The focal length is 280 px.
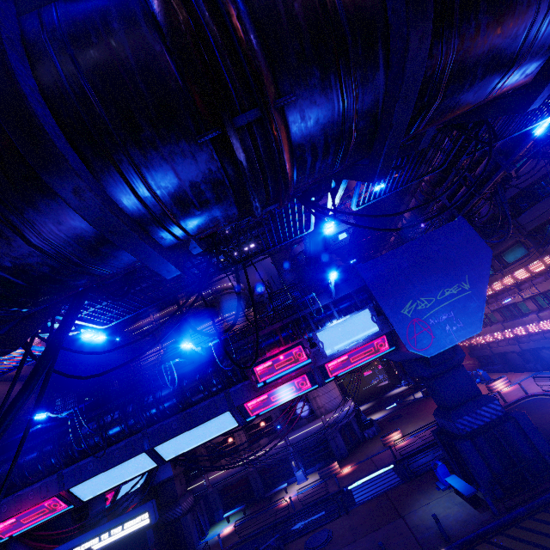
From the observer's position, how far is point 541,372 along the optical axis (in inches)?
1081

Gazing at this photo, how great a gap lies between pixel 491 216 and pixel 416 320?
1806 centimetres

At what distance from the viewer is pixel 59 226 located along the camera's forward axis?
5.52 feet

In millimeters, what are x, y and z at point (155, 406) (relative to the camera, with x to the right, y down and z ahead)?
(-6798, 7431, 15594)

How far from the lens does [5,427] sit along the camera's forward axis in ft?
9.03

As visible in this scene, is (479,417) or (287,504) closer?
(479,417)

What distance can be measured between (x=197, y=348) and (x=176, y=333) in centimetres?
2934

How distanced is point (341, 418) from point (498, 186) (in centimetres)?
2744

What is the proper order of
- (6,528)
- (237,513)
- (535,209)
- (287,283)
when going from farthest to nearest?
1. (287,283)
2. (237,513)
3. (535,209)
4. (6,528)

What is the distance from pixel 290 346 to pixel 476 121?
12750 mm

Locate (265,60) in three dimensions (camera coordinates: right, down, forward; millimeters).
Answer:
(-50, -1185, 1520)

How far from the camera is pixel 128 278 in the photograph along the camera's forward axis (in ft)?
15.5

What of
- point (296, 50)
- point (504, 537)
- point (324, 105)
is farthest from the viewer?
point (504, 537)

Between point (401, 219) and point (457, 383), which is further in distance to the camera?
point (401, 219)

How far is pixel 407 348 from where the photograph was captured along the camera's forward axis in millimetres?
14703

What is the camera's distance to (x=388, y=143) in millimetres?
1995

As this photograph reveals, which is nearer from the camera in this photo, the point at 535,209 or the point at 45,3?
the point at 45,3

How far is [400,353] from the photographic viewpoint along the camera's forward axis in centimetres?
1655

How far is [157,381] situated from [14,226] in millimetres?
16513

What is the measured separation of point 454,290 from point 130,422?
1980 centimetres

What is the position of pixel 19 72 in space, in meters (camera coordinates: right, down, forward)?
(-1.16, -0.92, 1.25)

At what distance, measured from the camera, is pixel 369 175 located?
94.8 inches

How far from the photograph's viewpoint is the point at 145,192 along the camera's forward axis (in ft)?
5.63
